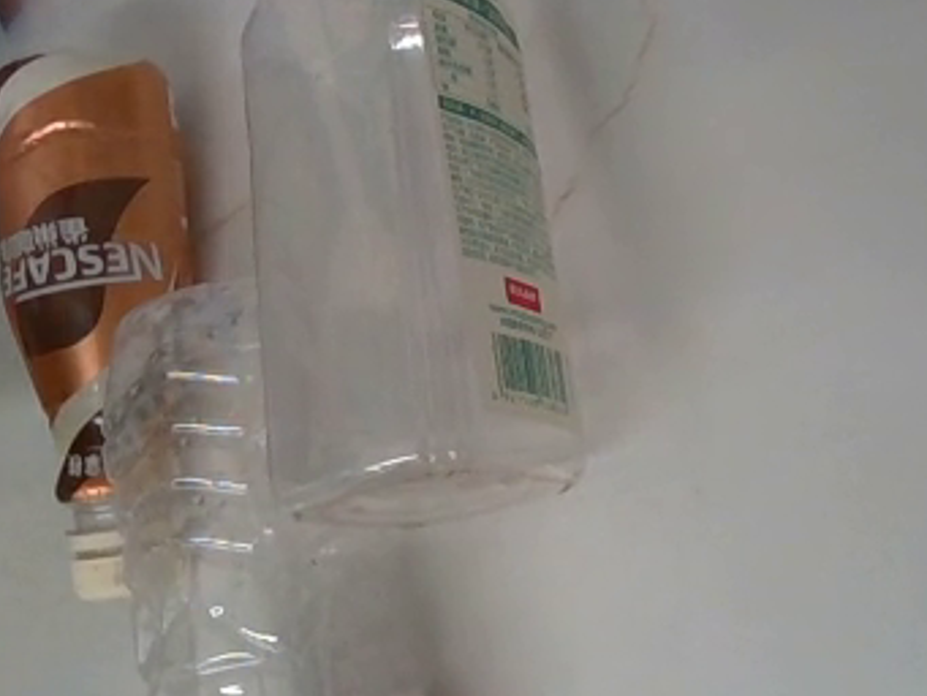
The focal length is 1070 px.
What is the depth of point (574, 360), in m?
0.263
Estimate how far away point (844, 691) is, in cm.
21.4
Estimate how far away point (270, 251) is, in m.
0.241
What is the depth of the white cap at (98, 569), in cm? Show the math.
Real span ≈ 2.0 cm
Endpoints: (93, 531), (102, 598)
Span in the image = √((102 - 93)² + (598 - 531)²) = 68 px
Depth = focal length × real span / span in the image = 1070 × 2.0 / 68 = 31.5 cm
